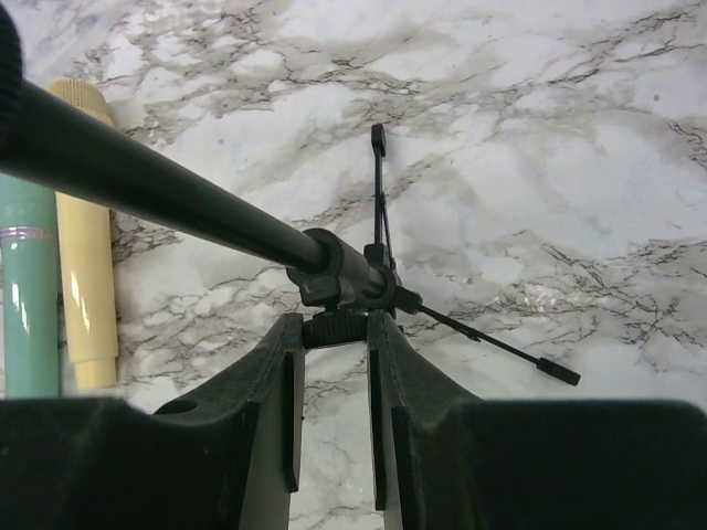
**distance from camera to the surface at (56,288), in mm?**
Approx. 329 mm

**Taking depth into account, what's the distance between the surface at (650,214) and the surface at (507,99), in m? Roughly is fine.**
Approx. 0.11 m

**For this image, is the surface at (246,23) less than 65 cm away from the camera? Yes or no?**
Yes

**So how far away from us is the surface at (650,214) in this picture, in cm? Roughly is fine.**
Approx. 25 cm

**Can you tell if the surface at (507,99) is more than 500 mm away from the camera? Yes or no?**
No

